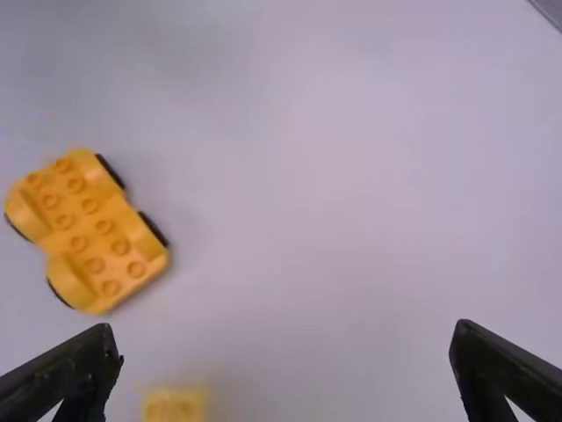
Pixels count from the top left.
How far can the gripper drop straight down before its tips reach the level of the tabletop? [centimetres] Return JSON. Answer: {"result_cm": 12}
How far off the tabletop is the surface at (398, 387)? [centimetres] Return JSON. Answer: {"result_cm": 0}
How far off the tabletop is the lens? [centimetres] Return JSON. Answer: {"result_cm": 22}
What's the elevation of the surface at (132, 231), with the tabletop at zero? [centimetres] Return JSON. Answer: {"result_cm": 3}
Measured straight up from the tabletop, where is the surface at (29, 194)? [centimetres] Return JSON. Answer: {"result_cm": 3}
